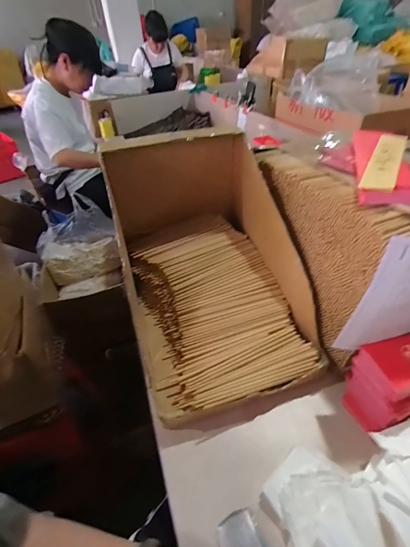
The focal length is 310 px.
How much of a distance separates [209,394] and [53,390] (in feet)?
1.396

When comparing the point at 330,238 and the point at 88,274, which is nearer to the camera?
the point at 330,238

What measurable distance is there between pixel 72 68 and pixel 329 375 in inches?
57.09

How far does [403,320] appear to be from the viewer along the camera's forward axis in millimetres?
478

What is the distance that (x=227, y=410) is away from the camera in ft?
1.704

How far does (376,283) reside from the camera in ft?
1.357

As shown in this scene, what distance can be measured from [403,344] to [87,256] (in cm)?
97.3

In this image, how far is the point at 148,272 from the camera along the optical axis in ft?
2.377

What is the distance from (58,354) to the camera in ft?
2.728

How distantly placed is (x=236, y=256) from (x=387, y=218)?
1.129 feet

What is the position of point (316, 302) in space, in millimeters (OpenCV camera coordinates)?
(215, 56, 592)

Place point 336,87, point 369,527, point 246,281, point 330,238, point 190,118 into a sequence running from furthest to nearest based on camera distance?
point 190,118, point 336,87, point 246,281, point 330,238, point 369,527

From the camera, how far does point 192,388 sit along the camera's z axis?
535 mm

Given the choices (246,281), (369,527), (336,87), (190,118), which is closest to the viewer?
(369,527)

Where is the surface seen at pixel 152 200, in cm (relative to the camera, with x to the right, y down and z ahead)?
(-12.9, -17.9, 75.0)

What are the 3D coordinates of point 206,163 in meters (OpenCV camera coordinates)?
(0.003, -0.267, 0.742)

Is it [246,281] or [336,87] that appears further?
[336,87]

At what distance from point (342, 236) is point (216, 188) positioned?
1.246 feet

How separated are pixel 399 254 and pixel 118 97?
193.8 cm

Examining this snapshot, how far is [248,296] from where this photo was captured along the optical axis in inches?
26.20

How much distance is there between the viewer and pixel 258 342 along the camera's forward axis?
60.1 cm

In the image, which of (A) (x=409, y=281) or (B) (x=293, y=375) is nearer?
(A) (x=409, y=281)

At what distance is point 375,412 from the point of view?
0.471m
